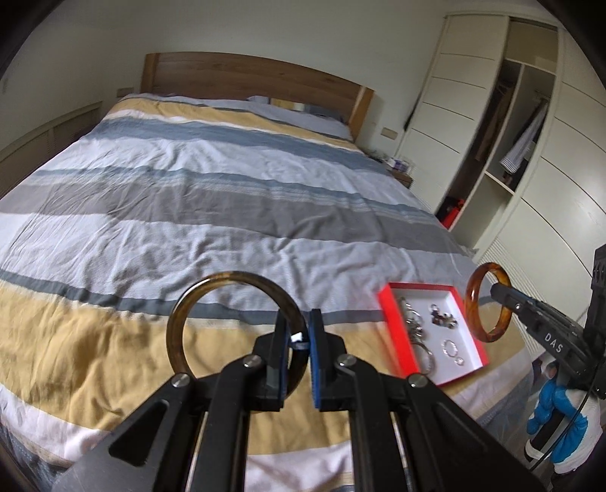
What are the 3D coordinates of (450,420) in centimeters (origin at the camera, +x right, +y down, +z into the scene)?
(4.3, 4.7, 4.3)

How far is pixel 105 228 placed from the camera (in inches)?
12.70

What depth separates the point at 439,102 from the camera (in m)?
1.367

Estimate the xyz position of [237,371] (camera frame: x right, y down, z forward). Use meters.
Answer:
(-0.021, 0.039, 0.069)

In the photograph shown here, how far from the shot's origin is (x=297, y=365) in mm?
100

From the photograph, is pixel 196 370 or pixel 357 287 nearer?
pixel 196 370

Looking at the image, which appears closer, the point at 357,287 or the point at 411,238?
the point at 357,287

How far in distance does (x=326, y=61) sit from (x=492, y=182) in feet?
5.064

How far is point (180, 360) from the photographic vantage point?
0.100 metres

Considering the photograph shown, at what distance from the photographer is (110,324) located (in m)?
0.213

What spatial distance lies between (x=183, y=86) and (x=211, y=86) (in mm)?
232

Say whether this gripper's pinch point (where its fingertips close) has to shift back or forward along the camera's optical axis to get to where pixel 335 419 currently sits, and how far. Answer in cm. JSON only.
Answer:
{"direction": "forward", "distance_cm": 9.8}

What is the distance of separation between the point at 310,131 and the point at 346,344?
4.599ft

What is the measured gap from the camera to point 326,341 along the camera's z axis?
0.091 m

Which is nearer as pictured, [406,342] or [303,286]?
[406,342]

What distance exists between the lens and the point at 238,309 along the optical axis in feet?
1.032

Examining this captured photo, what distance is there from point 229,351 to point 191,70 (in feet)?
6.165

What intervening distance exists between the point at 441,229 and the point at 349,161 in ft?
1.887

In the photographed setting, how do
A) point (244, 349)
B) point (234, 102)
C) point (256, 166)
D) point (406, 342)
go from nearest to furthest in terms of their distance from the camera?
point (244, 349), point (406, 342), point (256, 166), point (234, 102)

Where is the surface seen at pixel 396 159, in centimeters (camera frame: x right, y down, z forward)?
(84.2, -83.4, 178.4)

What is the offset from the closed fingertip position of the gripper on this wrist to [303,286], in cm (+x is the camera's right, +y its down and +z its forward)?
(0.5, 1.8, 25.4)

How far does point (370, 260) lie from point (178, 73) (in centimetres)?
185.0

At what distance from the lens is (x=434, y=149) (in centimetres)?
150.6

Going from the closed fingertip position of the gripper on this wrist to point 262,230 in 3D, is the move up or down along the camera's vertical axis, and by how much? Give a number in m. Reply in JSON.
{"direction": "up", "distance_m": 0.084}

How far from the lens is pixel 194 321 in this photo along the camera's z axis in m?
0.275

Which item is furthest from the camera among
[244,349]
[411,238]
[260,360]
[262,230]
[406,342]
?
[411,238]

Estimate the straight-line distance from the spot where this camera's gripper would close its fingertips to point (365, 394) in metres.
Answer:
0.075
